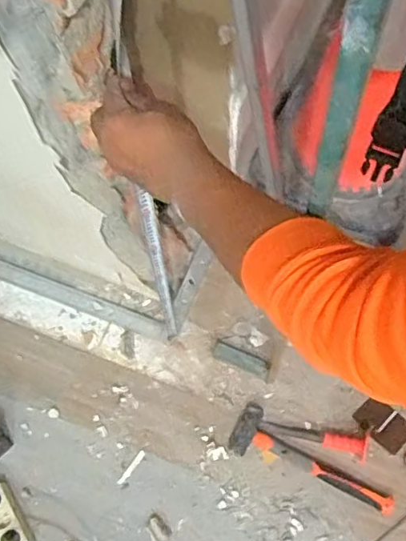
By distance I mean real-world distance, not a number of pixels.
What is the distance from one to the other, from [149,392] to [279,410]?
28.3 centimetres

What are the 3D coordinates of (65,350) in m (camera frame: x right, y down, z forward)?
(-0.299, 0.179, 1.254)

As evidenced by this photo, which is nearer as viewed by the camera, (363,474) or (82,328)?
(363,474)

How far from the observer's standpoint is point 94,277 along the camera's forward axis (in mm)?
1274

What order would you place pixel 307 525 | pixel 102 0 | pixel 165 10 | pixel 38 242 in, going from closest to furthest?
1. pixel 102 0
2. pixel 165 10
3. pixel 307 525
4. pixel 38 242

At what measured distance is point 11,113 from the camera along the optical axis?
0.820 m

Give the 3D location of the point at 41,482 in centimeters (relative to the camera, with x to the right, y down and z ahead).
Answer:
(-32.5, 42.9, 112.5)

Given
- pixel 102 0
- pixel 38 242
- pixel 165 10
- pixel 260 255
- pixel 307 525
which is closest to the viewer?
pixel 260 255

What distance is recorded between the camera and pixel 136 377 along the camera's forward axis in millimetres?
1215

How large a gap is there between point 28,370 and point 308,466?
634 millimetres

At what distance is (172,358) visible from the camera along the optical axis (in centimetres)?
122.5

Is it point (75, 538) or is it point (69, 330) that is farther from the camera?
point (69, 330)

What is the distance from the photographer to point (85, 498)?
1114 millimetres

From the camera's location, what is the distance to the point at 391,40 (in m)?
0.966

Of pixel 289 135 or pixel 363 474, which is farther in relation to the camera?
pixel 289 135

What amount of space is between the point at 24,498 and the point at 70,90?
0.793 metres

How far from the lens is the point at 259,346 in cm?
121.9

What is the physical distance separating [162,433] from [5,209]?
1.743ft

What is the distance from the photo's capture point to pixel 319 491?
1.090 metres

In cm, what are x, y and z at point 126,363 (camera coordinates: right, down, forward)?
(-16.5, 20.5, 122.6)

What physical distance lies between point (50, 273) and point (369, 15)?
112.8cm

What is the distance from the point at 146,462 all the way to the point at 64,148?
25.75 inches

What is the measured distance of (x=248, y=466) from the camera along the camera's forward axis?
1.125 m
